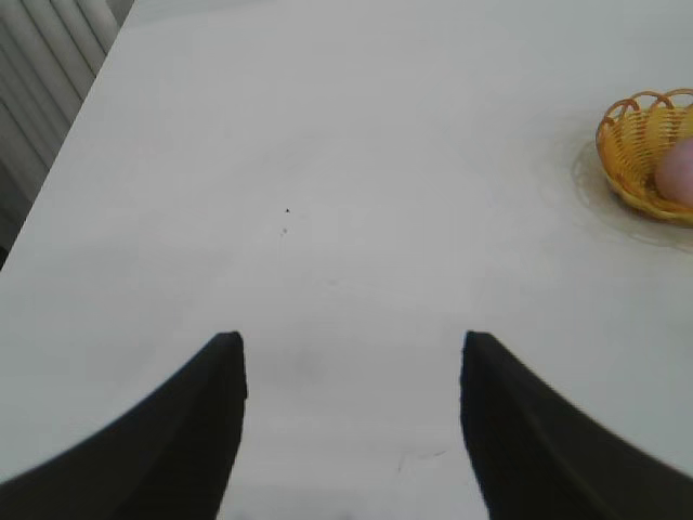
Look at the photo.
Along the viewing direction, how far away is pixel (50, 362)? Maybe 34.4 centimetres.
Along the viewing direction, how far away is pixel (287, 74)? Maybe 50.3 centimetres.
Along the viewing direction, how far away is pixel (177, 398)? Maybe 9.1 centimetres.
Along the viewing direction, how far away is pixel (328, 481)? Maybe 30.5 centimetres.
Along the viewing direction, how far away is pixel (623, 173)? Maybe 41.1 centimetres.
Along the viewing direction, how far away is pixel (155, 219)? Maybe 40.6 centimetres.
